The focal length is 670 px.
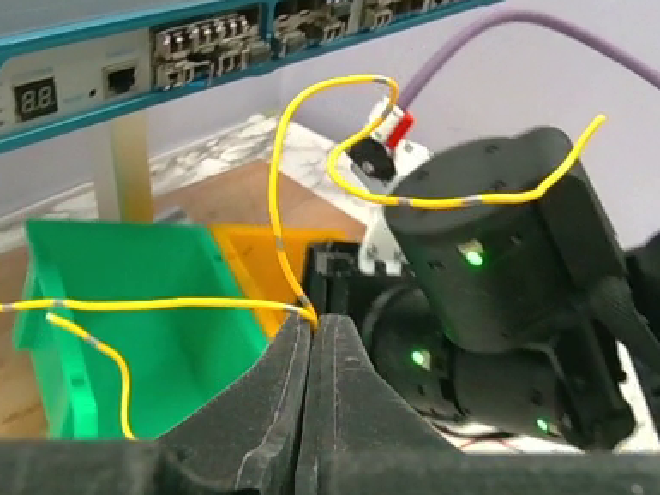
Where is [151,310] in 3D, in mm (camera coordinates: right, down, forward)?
(-127, 45, 483)

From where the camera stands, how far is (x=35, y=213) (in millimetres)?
640

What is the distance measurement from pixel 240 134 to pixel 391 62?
204 mm

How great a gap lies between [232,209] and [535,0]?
370 millimetres

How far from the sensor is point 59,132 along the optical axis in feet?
0.862

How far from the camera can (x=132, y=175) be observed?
460 mm

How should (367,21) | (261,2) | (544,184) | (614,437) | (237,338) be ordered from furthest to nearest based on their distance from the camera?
(237,338) → (367,21) → (261,2) → (614,437) → (544,184)

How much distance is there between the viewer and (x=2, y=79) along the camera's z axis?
0.235 metres

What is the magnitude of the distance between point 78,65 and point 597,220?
0.640ft

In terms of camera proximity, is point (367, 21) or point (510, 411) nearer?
point (510, 411)

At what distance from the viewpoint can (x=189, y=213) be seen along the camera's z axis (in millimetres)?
662

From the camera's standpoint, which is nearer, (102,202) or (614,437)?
(614,437)

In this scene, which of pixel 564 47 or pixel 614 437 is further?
pixel 564 47

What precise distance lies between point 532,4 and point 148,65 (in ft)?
1.671

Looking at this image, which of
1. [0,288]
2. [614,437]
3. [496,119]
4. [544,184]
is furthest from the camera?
[496,119]

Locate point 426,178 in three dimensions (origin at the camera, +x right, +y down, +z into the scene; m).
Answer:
(0.035, -0.025, 0.245)

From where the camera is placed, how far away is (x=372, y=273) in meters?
0.318

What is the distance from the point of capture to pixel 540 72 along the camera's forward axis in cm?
69.3

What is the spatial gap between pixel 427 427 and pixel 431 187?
0.161 meters

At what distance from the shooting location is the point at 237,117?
85.7cm

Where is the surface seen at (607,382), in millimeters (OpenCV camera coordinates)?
(104, 51, 248)

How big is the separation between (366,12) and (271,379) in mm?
300

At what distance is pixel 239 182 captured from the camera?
0.722 metres
